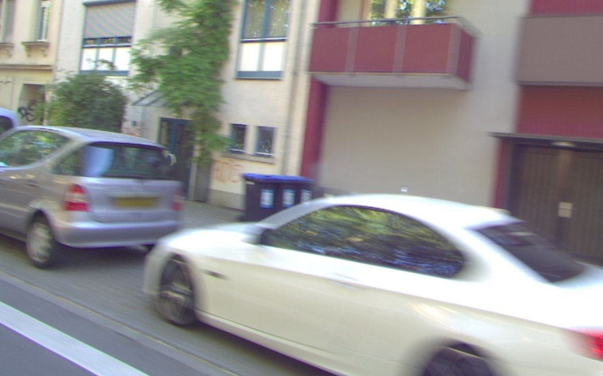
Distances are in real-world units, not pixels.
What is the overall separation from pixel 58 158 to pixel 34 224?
2.70 ft

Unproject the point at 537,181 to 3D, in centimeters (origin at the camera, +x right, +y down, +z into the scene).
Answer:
(468, -12, 979)

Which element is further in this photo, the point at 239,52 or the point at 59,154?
the point at 239,52

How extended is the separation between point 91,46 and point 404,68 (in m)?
12.9

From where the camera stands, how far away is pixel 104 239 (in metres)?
6.44

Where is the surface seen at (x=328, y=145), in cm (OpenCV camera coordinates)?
(70, -101, 1292)

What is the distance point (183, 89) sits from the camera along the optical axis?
13269mm

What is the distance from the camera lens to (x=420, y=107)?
11.4m

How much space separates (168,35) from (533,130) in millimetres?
9167

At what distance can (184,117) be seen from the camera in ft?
48.7

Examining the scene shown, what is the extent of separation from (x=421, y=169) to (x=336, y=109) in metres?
2.73

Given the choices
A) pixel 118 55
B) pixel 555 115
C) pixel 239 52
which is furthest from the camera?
pixel 118 55

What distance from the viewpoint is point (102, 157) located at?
21.5 ft

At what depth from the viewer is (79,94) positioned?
14.7 metres

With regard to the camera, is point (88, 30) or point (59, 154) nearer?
point (59, 154)

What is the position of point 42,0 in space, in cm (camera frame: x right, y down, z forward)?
(-979, -697, 2178)

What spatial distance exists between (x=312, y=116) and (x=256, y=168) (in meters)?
2.17

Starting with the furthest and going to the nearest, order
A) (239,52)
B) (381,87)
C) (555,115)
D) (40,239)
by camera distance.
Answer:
(239,52) → (381,87) → (555,115) → (40,239)

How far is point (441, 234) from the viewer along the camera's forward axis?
11.1 feet

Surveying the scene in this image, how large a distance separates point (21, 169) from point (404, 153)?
745 cm

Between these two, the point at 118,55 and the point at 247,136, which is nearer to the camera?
the point at 247,136

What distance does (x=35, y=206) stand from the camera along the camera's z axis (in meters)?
6.61

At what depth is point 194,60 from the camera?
45.3 ft
